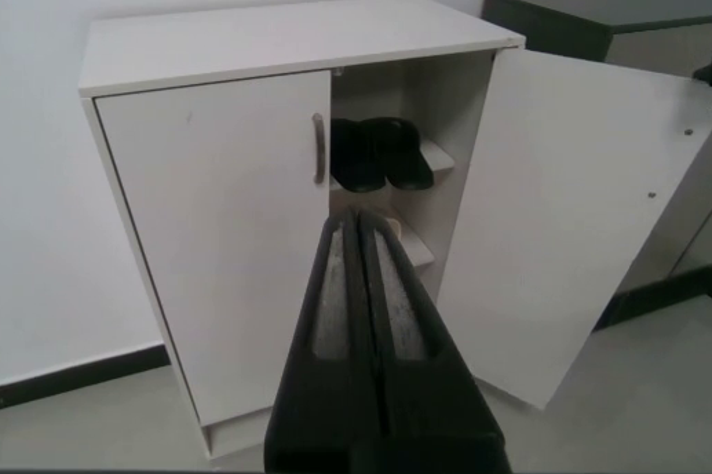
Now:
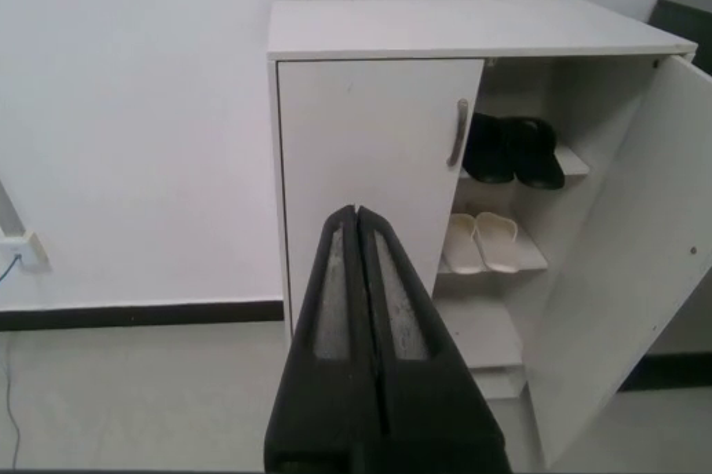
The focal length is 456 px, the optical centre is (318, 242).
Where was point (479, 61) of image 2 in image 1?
[326, 72]
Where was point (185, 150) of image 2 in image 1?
[23, 201]
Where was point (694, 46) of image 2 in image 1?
[523, 38]
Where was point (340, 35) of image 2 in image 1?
[168, 58]
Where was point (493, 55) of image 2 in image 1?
[339, 65]
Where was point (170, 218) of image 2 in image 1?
[22, 279]
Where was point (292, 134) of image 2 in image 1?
[132, 176]
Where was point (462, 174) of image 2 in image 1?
[332, 186]
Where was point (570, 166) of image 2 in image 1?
[437, 161]
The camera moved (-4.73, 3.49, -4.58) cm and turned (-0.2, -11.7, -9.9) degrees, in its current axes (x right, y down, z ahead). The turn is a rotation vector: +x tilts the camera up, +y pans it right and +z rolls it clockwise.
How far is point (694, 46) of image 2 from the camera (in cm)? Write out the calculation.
Same point in image 1: (523, 38)
Lens distortion: small
Corrected for the turn = (523, 38) rotated by (0.2, 11.7, 9.9) degrees = (687, 61)
Shift in y = 61 − 46 = 15 px
Pixels from centre = 61 − 242 = -181 px
Depth = (focal length × move down − pixels from centre × move ahead) ÷ shift = (456 × 3.49 − (-181) × (-4.58)) ÷ 15 = (1591.44 − 828.98) ÷ 15 = 762.46 ÷ 15 = 50.8 cm
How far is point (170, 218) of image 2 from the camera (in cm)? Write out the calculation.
Same point in image 1: (22, 279)
Lens distortion: small
Corrected for the turn = (22, 279) rotated by (0.2, 11.7, 9.9) degrees = (138, 235)
Shift in x = 138 − 170 = -32 px
Pixels from centre = 138 − 318 = -180 px
Depth = (focal length × move right − pixels from centre × move ahead) ÷ shift = (456 × (-4.73) − (-180) × (-4.58)) ÷ (-32) = (-2156.88 − 824.4) ÷ (-32) = -2981.28 ÷ (-32) = 93.2 cm
